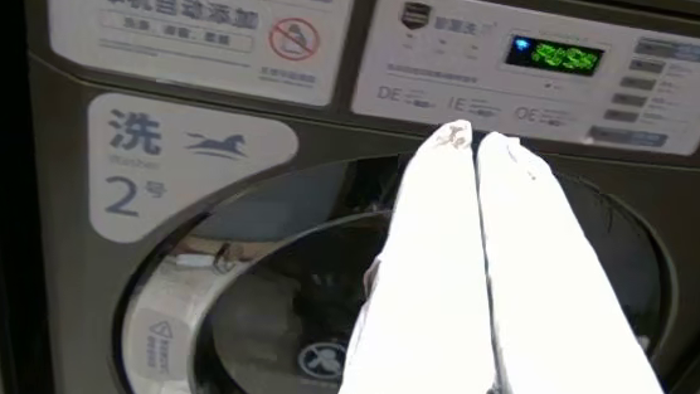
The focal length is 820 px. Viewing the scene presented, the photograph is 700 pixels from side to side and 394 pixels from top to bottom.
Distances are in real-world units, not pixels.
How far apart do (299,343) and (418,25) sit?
14.90 inches

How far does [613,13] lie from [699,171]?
193mm

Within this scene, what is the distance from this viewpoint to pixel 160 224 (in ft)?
2.221

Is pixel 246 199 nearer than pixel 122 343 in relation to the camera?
Yes

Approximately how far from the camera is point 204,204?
0.662 m

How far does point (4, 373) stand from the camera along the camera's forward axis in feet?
2.885

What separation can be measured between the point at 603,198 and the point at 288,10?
1.038 ft

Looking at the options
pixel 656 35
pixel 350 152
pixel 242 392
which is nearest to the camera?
pixel 656 35

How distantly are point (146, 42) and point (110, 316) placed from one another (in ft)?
0.992

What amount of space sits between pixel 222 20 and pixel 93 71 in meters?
0.099

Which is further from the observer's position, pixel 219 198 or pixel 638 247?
pixel 638 247

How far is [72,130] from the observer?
2.013ft

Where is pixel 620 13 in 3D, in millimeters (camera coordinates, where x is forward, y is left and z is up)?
(551, -183, 125)

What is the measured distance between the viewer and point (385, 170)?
0.650m

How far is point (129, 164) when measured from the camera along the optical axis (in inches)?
24.84

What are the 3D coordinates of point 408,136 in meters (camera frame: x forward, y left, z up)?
(0.615, -0.044, 0.045)

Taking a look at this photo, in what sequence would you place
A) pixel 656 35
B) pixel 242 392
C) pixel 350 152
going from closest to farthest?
pixel 656 35
pixel 350 152
pixel 242 392

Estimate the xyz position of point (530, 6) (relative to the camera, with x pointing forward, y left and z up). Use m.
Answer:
(0.544, -0.120, 0.126)

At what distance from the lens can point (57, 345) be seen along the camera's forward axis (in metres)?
0.807

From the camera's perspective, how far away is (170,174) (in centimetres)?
63.9

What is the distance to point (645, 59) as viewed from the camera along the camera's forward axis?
579mm

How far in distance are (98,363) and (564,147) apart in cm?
48.6

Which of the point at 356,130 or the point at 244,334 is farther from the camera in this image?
the point at 244,334
